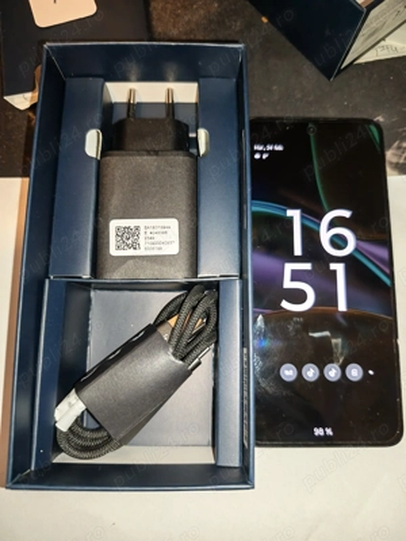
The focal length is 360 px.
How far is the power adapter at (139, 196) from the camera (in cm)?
16.3
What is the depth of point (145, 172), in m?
0.149
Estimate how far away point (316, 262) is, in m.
0.175
